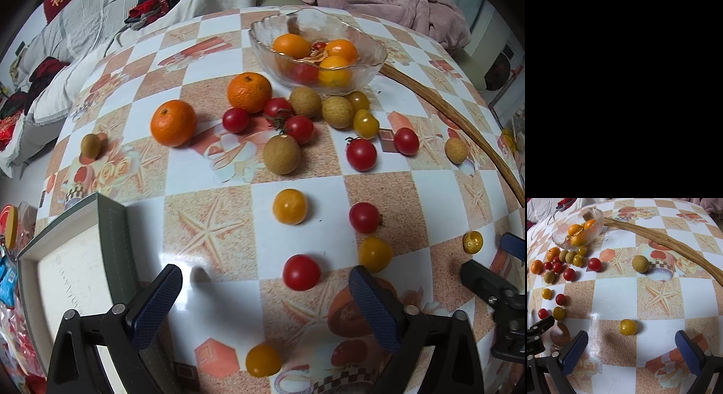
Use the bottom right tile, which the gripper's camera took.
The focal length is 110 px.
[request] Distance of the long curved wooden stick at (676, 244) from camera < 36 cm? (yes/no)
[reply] yes
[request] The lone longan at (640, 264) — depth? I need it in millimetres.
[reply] Estimated at 142 mm.
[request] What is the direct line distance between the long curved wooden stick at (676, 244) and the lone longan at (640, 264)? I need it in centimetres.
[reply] 8.5 cm
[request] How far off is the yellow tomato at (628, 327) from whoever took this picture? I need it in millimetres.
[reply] It's roughly 117 mm from the lens.
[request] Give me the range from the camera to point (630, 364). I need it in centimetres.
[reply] It's 11.8 cm away.
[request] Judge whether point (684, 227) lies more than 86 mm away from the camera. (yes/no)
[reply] yes
